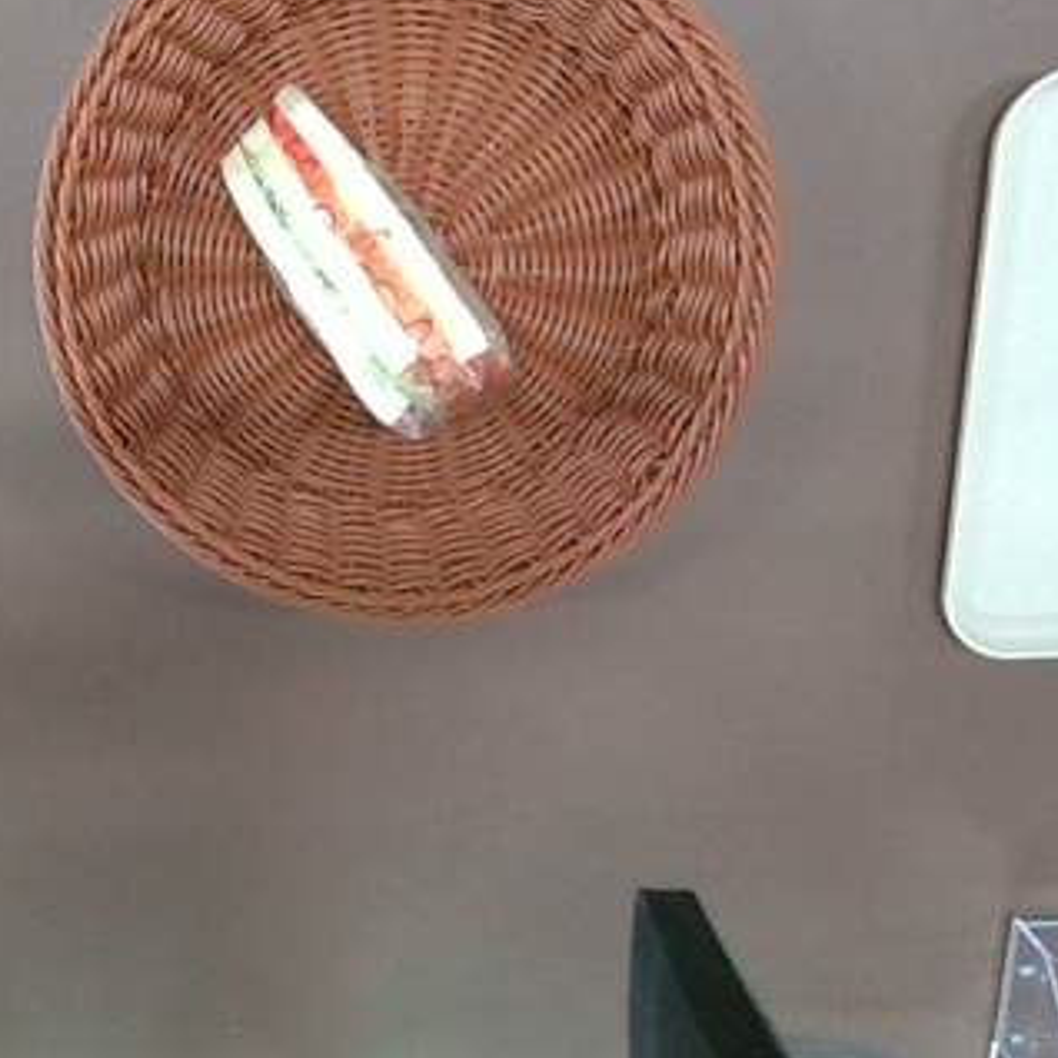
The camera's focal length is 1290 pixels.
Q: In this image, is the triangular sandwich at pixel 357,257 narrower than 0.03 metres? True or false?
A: false
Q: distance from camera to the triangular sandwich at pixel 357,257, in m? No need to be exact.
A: 0.47
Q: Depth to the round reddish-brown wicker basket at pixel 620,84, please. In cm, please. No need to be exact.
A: 52
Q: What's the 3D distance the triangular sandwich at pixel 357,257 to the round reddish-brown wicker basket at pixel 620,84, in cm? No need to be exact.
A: 14
